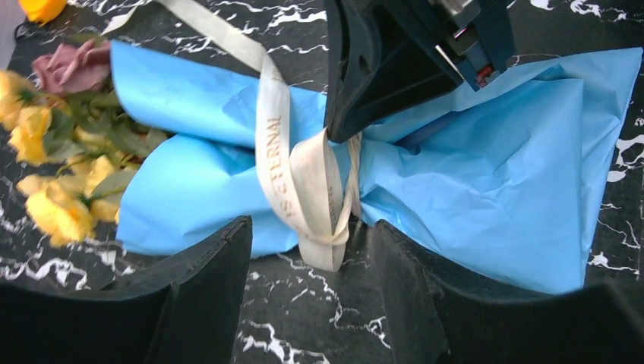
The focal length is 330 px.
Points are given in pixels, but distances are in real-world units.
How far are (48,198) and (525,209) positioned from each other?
1.135ft

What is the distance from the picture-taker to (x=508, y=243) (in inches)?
7.78

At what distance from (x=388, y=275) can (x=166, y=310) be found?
3.14 inches

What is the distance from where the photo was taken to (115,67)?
0.231 metres

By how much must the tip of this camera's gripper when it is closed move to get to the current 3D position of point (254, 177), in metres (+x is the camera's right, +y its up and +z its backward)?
(-0.038, 0.023, -0.069)

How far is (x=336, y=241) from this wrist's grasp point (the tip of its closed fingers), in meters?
0.083

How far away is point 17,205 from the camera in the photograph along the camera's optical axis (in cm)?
38.4

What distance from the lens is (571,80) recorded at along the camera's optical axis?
0.183 m

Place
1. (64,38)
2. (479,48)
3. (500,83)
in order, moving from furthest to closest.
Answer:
1. (64,38)
2. (500,83)
3. (479,48)

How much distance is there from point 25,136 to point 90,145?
5.6cm

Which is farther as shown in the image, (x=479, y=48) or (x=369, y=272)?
(x=369, y=272)

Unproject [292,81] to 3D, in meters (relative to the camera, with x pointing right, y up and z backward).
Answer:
(-0.023, 0.103, -0.324)

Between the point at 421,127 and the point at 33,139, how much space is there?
1.095ft

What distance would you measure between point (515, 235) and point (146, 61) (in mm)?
277

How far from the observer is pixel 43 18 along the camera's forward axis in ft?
1.396

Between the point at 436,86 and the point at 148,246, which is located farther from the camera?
the point at 148,246

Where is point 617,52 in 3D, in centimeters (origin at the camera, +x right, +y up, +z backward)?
(17.0, 7.5, -18.4)

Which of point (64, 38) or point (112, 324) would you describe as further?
point (64, 38)

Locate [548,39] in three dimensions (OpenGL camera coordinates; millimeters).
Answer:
(195, 123, -272)

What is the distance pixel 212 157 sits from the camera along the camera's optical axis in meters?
0.230

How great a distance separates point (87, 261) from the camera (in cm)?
34.4

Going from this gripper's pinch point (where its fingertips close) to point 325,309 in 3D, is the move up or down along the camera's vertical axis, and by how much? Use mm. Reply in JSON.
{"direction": "down", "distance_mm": 87}

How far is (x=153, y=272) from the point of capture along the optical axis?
8.3 centimetres

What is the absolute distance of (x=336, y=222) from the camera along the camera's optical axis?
225 millimetres

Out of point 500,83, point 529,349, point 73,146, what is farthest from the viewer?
point 73,146

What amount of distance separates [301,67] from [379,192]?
164 mm

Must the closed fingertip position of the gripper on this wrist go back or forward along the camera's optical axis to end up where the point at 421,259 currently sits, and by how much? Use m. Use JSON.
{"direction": "back", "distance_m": 0.055}
